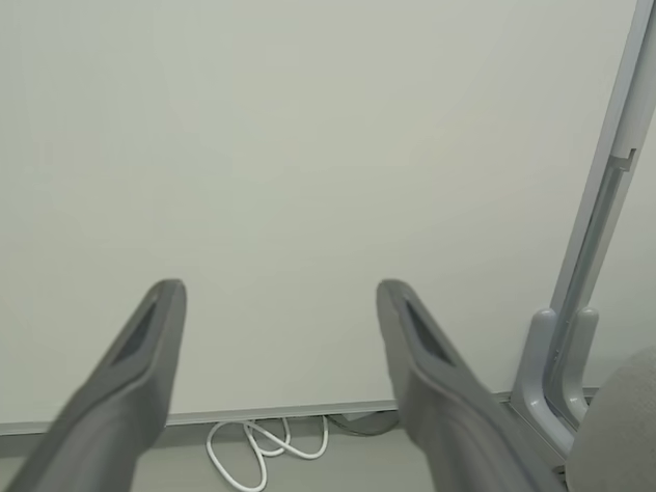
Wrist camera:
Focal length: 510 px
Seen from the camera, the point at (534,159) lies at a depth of 72.3 centimetres.
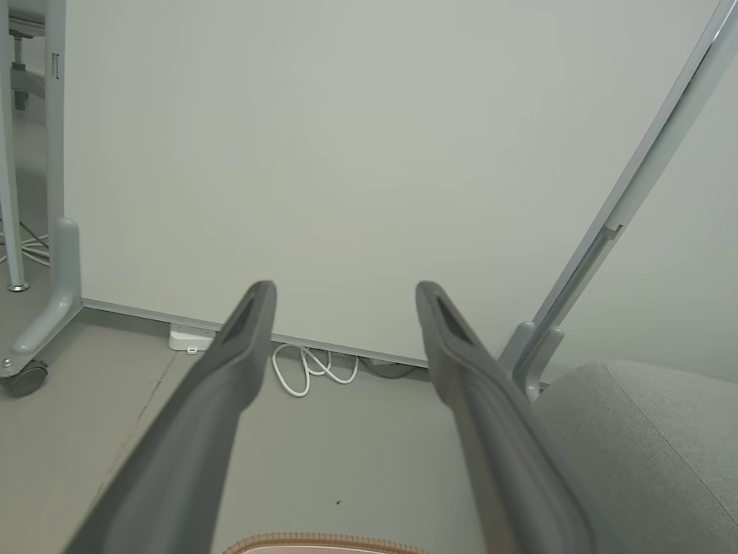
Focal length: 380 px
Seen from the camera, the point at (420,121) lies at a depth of 62.1 centimetres.
